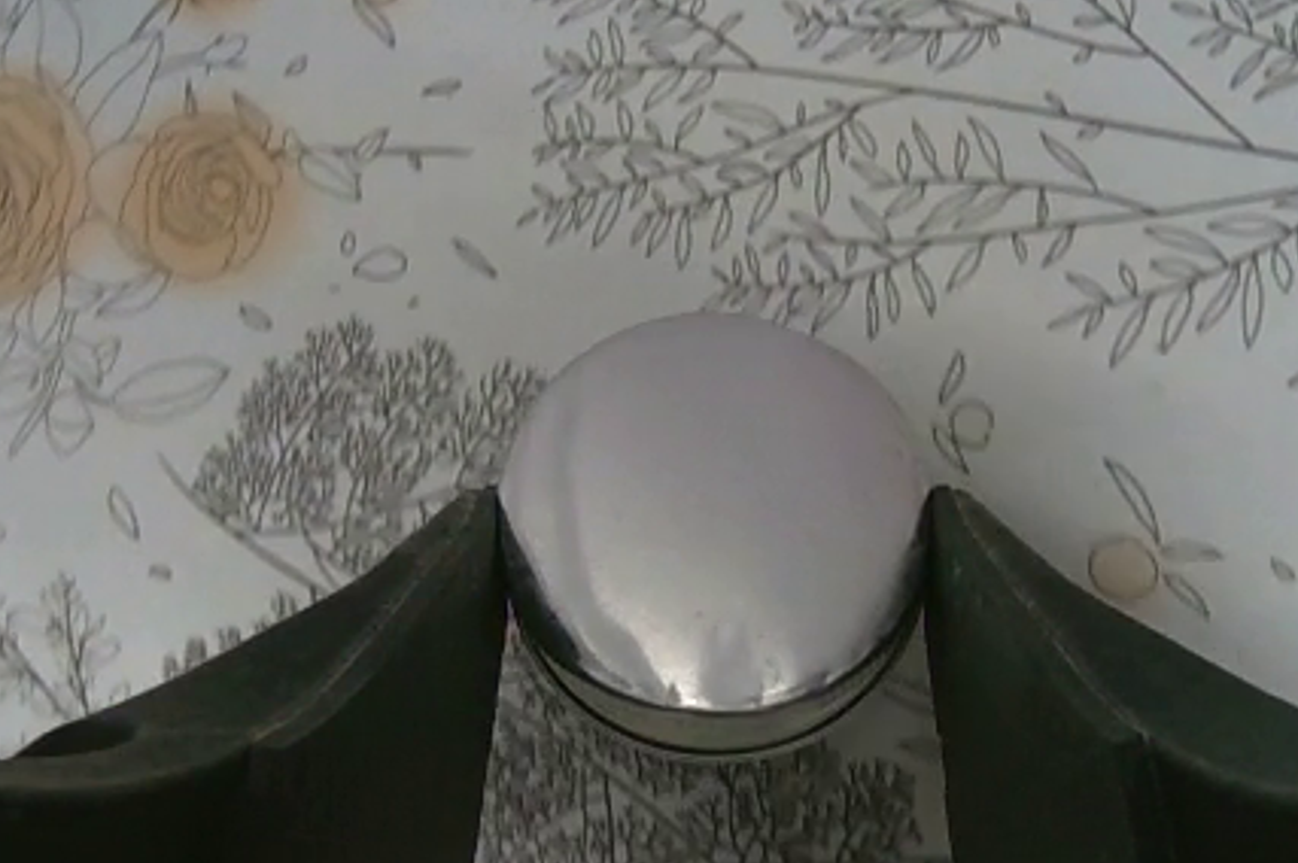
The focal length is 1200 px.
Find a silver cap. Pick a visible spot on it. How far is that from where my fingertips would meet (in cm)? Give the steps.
Where the fingertips would meet: pixel (719, 522), depth ≈ 14.9 cm
Silver cap: pixel (712, 490), depth ≈ 14.0 cm
Ahead = object depth − fingertip depth = 14.0 − 14.9 = -0.9 cm
Right of the fingertips ≈ -0.1 cm
Down from the fingertips ≈ -0.5 cm
Distance = √(ahead² + right² + down²) = √((-0.9)² + (-0.1)² + (-0.5)²) = 1.0 cm
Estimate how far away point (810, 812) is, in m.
0.159
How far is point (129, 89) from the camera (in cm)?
19.0
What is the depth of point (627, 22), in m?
0.173
